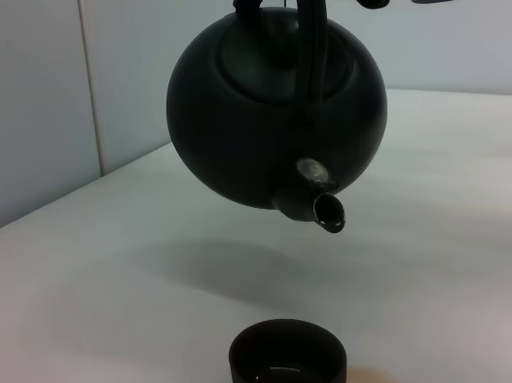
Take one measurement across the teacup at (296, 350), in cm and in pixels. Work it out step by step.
Physical size ≈ 5.0 cm
Opposite edges: (229, 350), (345, 350)
Apparent size = 345 − 229 = 116 px
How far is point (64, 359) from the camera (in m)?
0.320
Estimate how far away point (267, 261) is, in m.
0.396
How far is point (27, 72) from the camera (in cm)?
49.5
